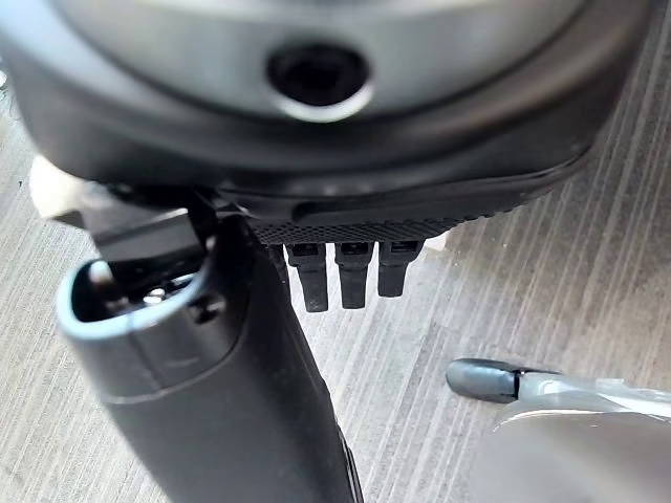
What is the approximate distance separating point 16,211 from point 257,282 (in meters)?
1.067

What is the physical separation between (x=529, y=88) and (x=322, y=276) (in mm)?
109

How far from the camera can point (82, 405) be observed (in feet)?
2.149

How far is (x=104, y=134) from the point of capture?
0.045m

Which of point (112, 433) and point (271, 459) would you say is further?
point (112, 433)

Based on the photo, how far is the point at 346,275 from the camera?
0.153m

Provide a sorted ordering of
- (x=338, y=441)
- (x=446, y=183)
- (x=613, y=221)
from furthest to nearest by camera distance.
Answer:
(x=613, y=221) > (x=338, y=441) > (x=446, y=183)

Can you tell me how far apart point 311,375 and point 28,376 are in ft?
3.088

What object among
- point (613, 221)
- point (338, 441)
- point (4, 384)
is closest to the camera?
point (338, 441)

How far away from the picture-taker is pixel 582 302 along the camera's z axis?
21.52 inches

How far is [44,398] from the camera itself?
26.67 inches

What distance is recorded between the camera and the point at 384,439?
1.975ft

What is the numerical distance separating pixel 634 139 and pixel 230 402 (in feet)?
2.591

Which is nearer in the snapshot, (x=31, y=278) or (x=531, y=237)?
(x=531, y=237)

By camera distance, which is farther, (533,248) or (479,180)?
(533,248)

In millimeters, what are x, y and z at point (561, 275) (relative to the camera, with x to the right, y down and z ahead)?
(400, 20, 560)

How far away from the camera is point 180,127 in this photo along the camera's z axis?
4.5cm

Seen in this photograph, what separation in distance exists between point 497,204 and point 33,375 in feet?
3.213

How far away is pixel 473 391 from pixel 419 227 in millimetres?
549

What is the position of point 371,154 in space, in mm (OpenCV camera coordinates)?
(6, -17, 50)

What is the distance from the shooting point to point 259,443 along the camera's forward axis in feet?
0.221

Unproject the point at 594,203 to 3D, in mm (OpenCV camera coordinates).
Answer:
(463, -107, 563)

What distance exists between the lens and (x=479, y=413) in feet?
1.858
